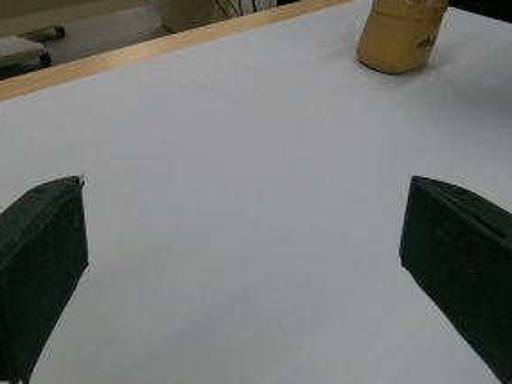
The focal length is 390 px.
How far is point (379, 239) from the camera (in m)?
0.254
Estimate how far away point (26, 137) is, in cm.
35.2
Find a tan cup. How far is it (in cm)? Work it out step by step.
Position in the image: (399, 34)
Edge pixels: (371, 15), (436, 37)
Size in pixels = sqrt((436 - 371)^2 + (37 - 15)^2) = 69 px
Actual size: about 7.0 cm
Depth = focal length * actual size / size in pixels = 390 * 7.0 / 69 = 39.6 cm
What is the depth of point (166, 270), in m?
0.240
